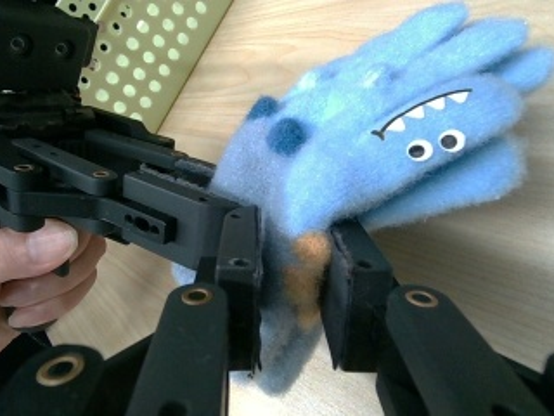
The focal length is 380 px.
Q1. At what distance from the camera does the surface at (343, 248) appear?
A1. Its depth is about 80 mm.

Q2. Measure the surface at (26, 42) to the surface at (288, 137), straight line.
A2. Roughly 122 mm in a straight line.

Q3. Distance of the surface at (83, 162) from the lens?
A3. About 122 mm from the camera.

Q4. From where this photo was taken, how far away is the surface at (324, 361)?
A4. Maybe 145 mm.

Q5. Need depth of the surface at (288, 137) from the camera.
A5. 104 mm or so.

